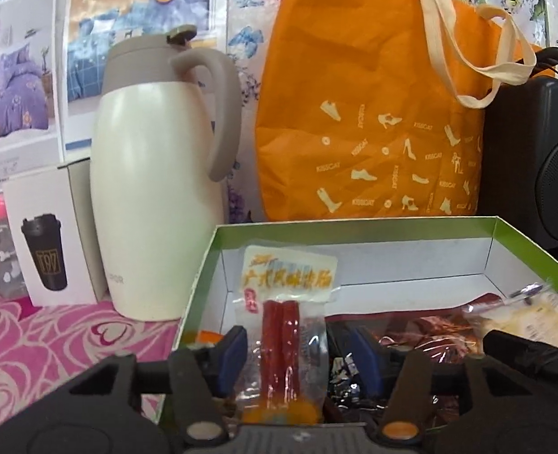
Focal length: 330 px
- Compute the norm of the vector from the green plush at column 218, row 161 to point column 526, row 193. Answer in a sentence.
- I'd need a view that shows the green plush, and this one doesn't.
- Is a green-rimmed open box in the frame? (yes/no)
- Yes.
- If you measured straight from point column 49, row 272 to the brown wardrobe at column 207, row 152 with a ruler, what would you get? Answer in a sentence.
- This photo doesn't show any brown wardrobe.
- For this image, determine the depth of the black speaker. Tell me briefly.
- Depth: 0.244 m.
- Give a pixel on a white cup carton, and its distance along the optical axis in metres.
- column 48, row 241, 0.276 m
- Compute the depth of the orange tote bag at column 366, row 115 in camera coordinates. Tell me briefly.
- 0.295 m or so.
